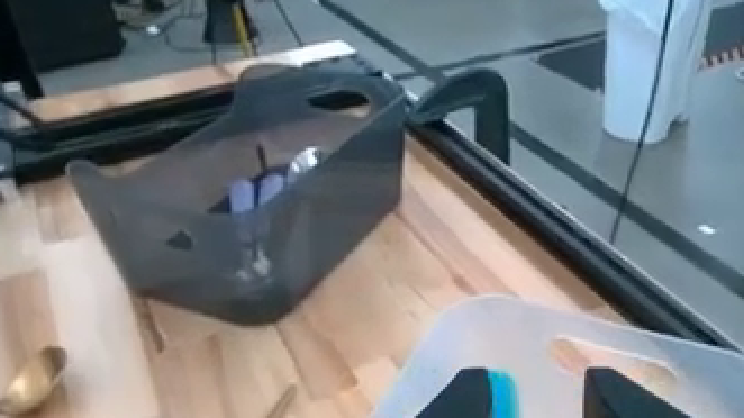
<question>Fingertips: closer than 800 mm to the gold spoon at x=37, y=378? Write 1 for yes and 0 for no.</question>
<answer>1</answer>
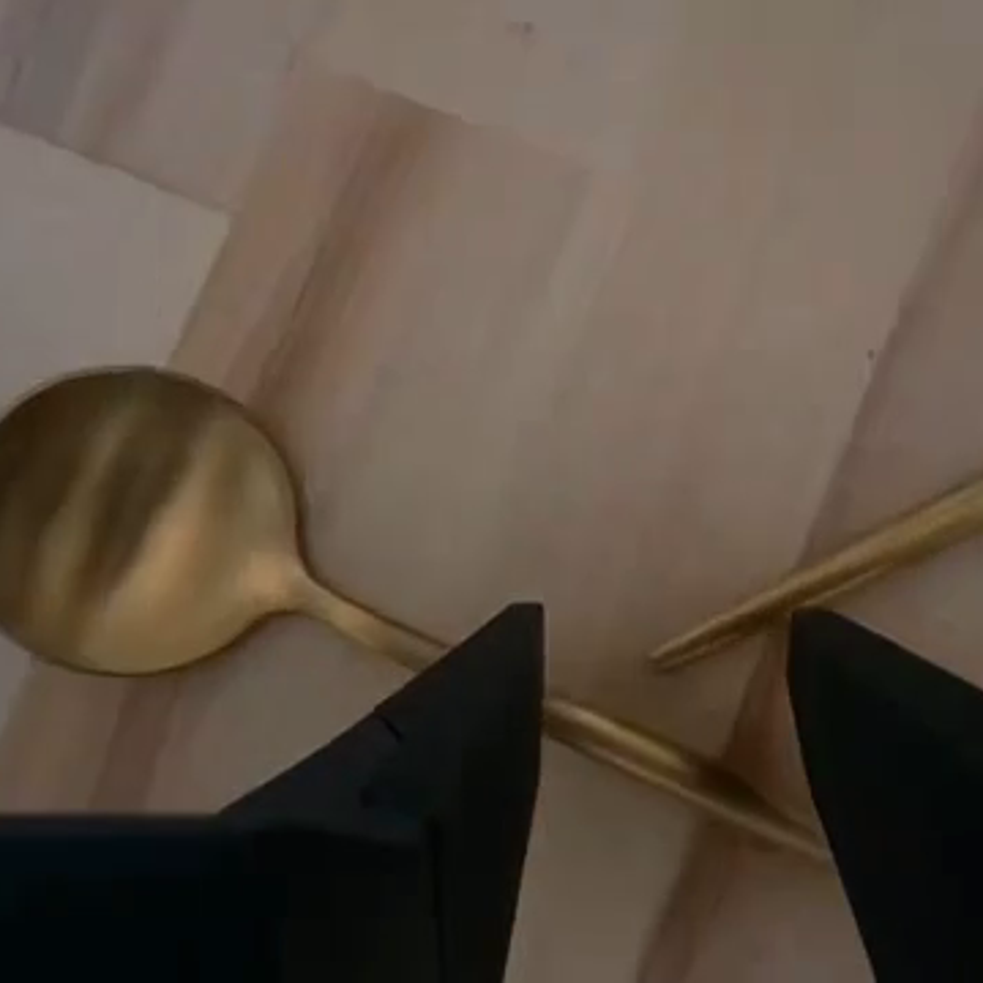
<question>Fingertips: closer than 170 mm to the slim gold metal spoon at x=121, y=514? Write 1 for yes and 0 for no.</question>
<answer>1</answer>
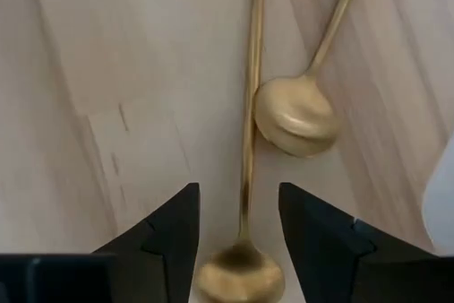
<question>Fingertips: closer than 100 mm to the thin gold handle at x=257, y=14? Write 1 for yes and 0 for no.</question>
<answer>1</answer>
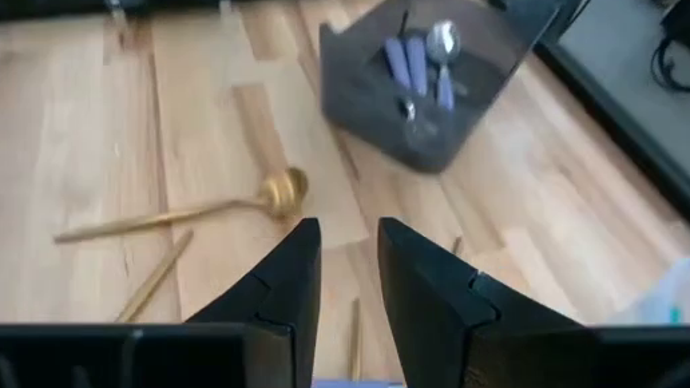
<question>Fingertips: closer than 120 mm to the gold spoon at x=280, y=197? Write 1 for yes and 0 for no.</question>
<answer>0</answer>
